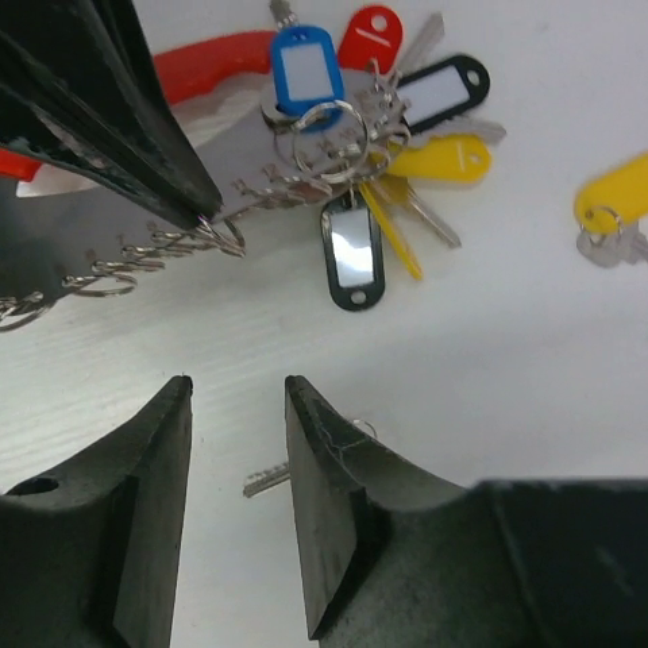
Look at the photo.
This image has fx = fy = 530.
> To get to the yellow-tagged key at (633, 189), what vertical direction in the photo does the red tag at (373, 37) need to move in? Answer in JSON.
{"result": "down"}
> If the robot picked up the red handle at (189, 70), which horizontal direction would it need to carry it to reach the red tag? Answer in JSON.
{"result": "right"}
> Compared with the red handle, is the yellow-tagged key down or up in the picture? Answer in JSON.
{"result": "down"}
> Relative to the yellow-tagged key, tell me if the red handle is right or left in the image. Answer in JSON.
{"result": "left"}
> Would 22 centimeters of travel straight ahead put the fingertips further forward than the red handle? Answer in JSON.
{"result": true}
